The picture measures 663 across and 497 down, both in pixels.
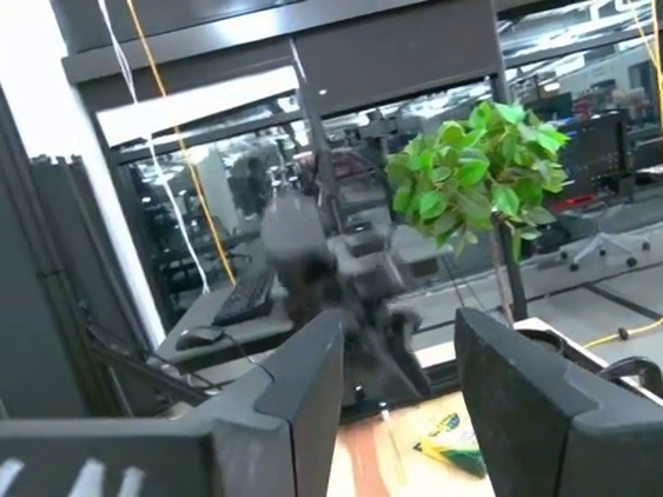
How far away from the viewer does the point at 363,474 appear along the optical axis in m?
0.577

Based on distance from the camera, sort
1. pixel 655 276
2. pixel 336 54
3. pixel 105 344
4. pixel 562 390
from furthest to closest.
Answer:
1. pixel 336 54
2. pixel 655 276
3. pixel 105 344
4. pixel 562 390

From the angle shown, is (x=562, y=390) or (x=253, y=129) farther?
(x=253, y=129)

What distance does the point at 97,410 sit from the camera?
2.235 ft

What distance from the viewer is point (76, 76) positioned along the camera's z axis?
343.0 centimetres

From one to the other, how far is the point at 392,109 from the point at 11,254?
279.2cm

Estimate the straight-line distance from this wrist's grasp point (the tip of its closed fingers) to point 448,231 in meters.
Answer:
0.427

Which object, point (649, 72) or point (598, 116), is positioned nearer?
point (598, 116)

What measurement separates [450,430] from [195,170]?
3384mm

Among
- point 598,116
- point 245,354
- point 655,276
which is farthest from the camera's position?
point 655,276

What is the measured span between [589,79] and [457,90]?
3.757 ft

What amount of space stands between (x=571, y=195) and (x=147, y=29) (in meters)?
3.131

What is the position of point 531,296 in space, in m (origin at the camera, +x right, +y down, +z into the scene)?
(1.439, 0.343, 3.111)

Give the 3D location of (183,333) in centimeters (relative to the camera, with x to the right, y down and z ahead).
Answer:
(-36.2, 20.9, 112.2)

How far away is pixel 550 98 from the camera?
11.786 feet

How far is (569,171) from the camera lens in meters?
2.223

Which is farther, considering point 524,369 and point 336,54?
point 336,54

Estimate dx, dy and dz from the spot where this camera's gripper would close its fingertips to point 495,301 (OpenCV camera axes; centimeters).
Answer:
(117.3, 36.8, 305.3)

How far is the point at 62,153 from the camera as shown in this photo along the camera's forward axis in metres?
3.294

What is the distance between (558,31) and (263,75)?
2464 millimetres

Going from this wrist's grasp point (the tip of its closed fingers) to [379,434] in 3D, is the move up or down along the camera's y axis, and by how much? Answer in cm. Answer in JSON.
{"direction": "down", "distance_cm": 25.6}

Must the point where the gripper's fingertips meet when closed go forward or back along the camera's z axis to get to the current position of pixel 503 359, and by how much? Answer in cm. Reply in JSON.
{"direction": "back", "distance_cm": 3.3}

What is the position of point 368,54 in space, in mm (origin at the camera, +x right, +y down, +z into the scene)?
(287, -1494, 3408)

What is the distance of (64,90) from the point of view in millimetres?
3402

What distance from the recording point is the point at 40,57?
3288 millimetres

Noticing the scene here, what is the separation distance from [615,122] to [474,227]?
2132 mm

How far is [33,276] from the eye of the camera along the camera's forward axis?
64.7 centimetres
